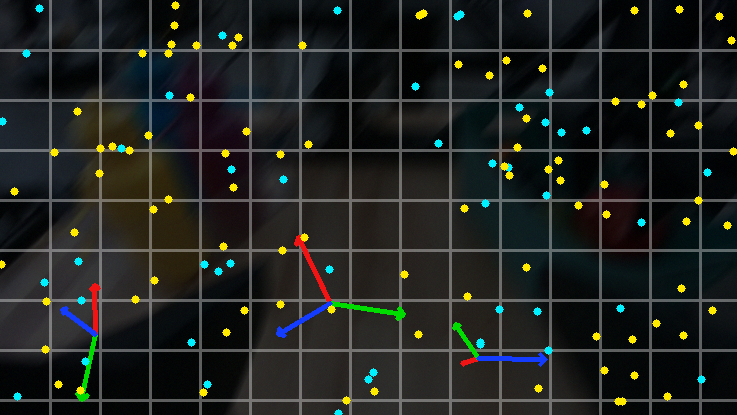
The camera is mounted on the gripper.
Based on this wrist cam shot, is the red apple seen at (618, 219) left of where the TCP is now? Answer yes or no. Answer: No
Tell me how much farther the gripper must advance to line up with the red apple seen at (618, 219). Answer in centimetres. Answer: Approximately 24.4 cm
